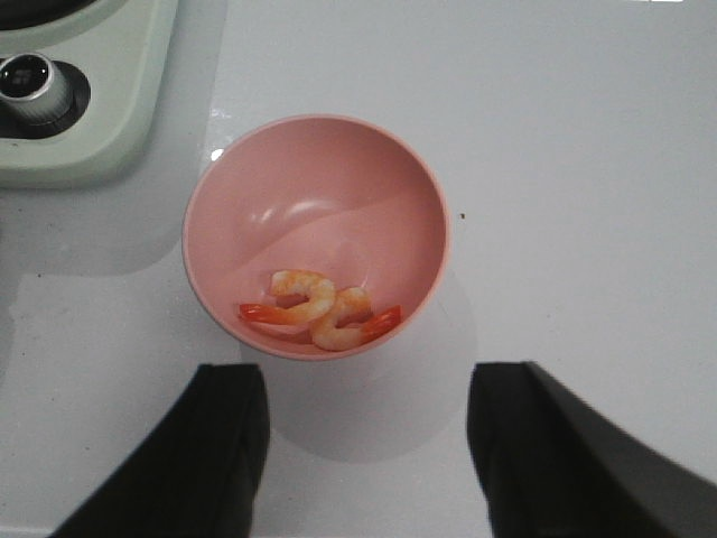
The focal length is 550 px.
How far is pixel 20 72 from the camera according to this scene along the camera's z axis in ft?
0.969

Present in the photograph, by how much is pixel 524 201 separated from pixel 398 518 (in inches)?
7.96

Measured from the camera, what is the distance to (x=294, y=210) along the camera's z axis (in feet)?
1.106

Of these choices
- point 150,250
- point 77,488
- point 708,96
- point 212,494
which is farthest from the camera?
point 708,96

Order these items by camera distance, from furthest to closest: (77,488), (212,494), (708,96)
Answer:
(708,96) > (77,488) > (212,494)

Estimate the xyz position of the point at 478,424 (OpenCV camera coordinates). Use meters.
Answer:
(0.024, 0.032, 0.106)

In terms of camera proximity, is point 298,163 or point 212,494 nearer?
point 212,494

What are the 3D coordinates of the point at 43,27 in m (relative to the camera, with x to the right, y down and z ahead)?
(-0.185, -0.135, 0.330)

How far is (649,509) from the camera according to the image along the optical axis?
0.067 metres

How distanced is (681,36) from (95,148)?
15.83 inches

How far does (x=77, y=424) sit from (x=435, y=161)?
263mm

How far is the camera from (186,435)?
0.290 feet

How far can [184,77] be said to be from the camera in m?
0.388

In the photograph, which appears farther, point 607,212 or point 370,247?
point 607,212

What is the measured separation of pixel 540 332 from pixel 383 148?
0.459ft

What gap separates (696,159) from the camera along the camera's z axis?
36.5 cm

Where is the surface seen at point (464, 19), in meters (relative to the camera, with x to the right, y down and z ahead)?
(0.080, -0.173, 0.407)

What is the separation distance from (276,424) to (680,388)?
22.7 cm

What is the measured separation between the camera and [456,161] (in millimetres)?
364

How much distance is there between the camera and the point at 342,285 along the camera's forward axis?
0.322 metres

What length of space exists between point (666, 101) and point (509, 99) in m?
0.107

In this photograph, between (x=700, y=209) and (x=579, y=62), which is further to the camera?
(x=579, y=62)

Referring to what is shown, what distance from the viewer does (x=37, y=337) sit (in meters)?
0.322
